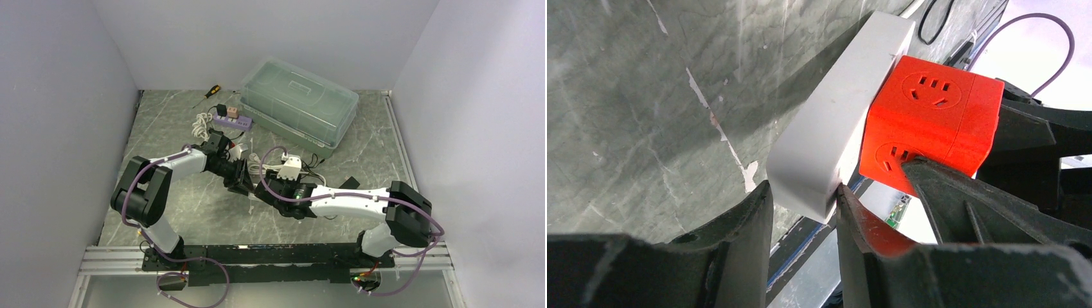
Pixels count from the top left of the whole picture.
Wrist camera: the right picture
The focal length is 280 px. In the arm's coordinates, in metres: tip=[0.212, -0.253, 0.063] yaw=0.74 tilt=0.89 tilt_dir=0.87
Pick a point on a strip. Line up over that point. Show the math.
Strip: at (836, 128)
Where the gripper would land: (742, 144)
Gap right in the picture ≈ 0.017 m
Gap up in the picture ≈ 0.033 m
Picture right, in the arm's axes = (cos(yaw), sin(yaw)) = (cos(0.74), sin(0.74)) = (0.738, 0.674)
Picture up, in the arm's axes = (-sin(yaw), cos(yaw)) = (-0.674, 0.738)
Move = gap right × picture right + gap up × picture up = 0.017 × (0.738, 0.674) + 0.033 × (-0.674, 0.738) = (-0.010, 0.036) m
Target = tip + move = (0.212, -0.253) + (-0.010, 0.036) = (0.202, -0.217) m
Distance to move = √((-0.010)² + 0.036²) = 0.037 m
Lined up to begin with (within 0.02 m)? 0.037 ≥ 0.02, so no
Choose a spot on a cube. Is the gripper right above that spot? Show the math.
Cube: at (933, 116)
Where the gripper would land: (742, 144)
Gap right in the picture ≈ 0.054 m
Gap up in the picture ≈ 0.036 m
Picture right, in the arm's axes = (cos(yaw), sin(yaw)) = (cos(0.74), sin(0.74)) = (0.738, 0.674)
Picture up, in the arm's axes = (-sin(yaw), cos(yaw)) = (-0.674, 0.738)
Move = gap right × picture right + gap up × picture up = 0.054 × (0.738, 0.674) + 0.036 × (-0.674, 0.738) = (0.016, 0.063) m
Target = tip + move = (0.212, -0.253) + (0.016, 0.063) = (0.228, -0.190) m
Distance to move = √(0.016² + 0.063²) = 0.065 m
Lined up (within 0.02 m)? 0.065 ≥ 0.02, so no
